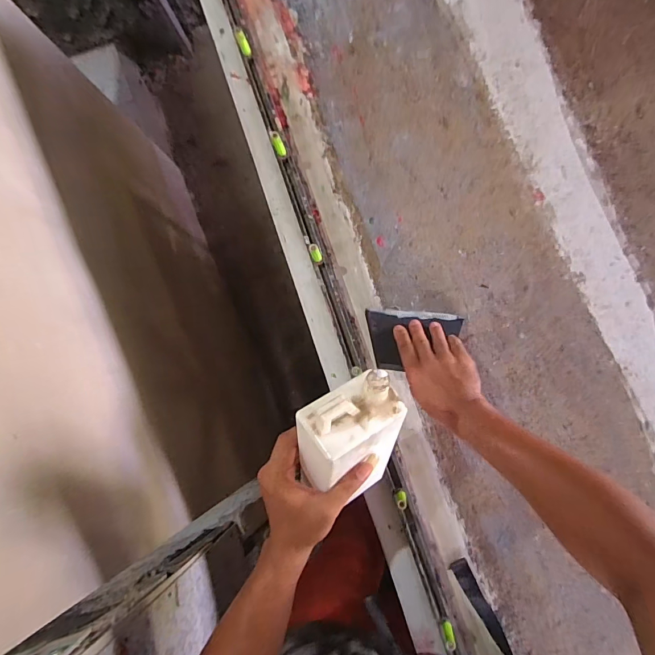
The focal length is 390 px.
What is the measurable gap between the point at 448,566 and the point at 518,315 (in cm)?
39.3

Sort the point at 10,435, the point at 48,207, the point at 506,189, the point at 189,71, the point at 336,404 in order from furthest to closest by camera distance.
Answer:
the point at 189,71 → the point at 48,207 → the point at 506,189 → the point at 10,435 → the point at 336,404

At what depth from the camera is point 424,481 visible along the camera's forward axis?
57.5 centimetres

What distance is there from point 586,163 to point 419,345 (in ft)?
1.384

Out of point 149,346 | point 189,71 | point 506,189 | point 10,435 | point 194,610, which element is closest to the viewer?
point 10,435

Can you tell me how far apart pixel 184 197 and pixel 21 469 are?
1317mm

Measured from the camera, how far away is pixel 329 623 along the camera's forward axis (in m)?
0.564

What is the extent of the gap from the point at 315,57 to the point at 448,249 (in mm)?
403

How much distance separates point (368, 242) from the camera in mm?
646

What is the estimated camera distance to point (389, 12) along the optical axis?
0.696 meters

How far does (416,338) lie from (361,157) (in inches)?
12.93

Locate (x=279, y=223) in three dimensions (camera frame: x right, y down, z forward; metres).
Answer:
(-0.073, -0.169, 0.669)

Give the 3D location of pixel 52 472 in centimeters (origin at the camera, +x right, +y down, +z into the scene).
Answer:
(-30.5, 16.4, 46.5)

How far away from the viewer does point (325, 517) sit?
379mm

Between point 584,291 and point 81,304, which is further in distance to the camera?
point 81,304

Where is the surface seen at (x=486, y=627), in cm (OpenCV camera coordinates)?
(22.7, 42.4, 51.2)

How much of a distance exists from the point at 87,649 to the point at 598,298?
768mm

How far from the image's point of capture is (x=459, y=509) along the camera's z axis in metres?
0.557

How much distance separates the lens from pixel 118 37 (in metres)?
1.604

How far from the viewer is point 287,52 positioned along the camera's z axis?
27.94 inches

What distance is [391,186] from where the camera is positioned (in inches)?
25.77

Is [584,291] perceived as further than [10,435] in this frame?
Yes

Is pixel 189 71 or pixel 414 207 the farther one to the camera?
pixel 189 71
